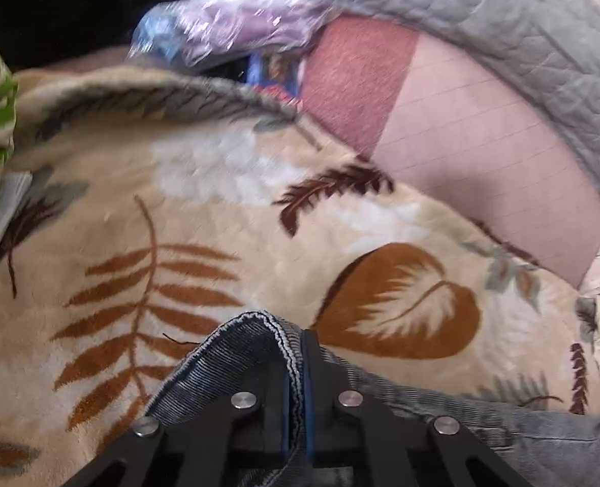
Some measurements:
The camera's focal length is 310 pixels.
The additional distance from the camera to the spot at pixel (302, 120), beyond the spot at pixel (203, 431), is 8 inches.
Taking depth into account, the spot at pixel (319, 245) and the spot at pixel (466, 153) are 9 inches apart.
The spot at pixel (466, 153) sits 12 inches from the camera.
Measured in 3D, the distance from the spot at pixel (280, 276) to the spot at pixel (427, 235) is 7 inches.
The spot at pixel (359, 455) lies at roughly 2 inches from the camera.
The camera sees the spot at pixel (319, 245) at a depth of 9 inches.
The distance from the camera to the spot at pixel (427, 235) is 12 inches.
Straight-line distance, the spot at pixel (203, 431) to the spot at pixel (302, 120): 11 inches.
